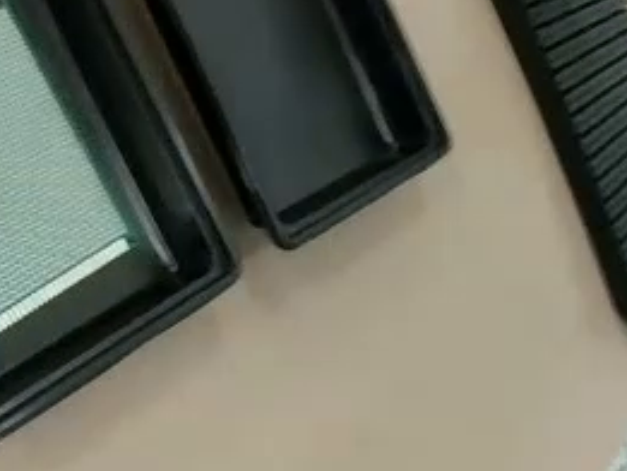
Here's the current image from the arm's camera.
1. Quick one: how much further out is the point at <584, 147> than the point at <303, 388> (millimeters)? No need to be exact. Leave out the unit.
171
2. How big is the depth gap between the point at <421, 390> and the point at <75, 207> (millimeters)? No need to be exact. Leave out the unit.
108
3. Depth check: which is nearer the camera, the point at <407, 75> or the point at <58, 191>?
point at <58, 191>
4. I want to know how far the point at <85, 22> is from the camera. [millimeters] No need to be exact. Leave out the unit.
333
